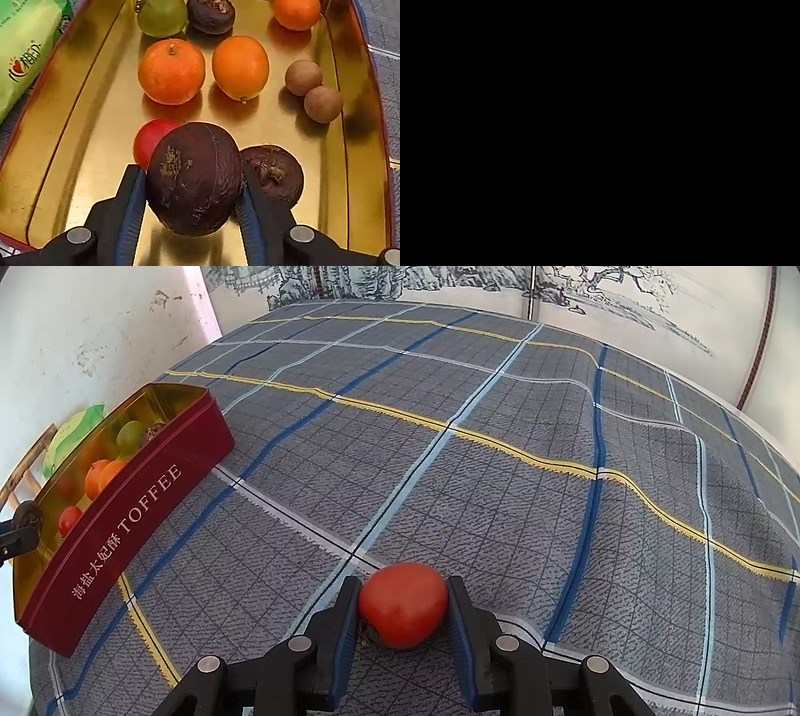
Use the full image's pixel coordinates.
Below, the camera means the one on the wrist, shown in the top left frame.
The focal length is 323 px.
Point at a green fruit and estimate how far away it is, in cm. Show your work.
Location: (161, 11)
Edge pixels: (137, 15), (186, 8)
Size in the image = sqrt((186 - 137)^2 + (15 - 8)^2) = 49 px
Physical size ≈ 3.6 cm
Distance = focal length * physical size / size in the image = 323 * 3.6 / 49 = 23.7 cm
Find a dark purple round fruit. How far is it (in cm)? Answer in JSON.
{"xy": [193, 181], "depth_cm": 10.2}
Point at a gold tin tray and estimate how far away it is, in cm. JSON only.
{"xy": [67, 113], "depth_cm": 19.1}
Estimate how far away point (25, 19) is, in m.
0.20
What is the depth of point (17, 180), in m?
0.14
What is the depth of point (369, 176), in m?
0.14
